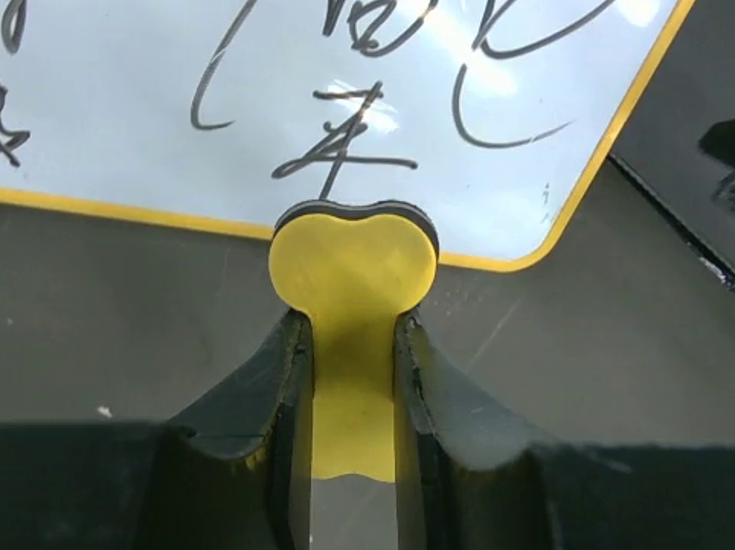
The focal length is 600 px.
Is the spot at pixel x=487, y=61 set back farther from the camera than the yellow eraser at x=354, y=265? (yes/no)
yes
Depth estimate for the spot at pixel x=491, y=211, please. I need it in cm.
25.2 cm
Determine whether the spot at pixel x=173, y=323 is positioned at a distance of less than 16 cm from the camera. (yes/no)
no
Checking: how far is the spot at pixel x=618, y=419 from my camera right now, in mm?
327 mm
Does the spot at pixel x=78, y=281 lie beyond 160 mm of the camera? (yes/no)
yes
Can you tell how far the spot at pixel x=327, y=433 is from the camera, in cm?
14.2 cm
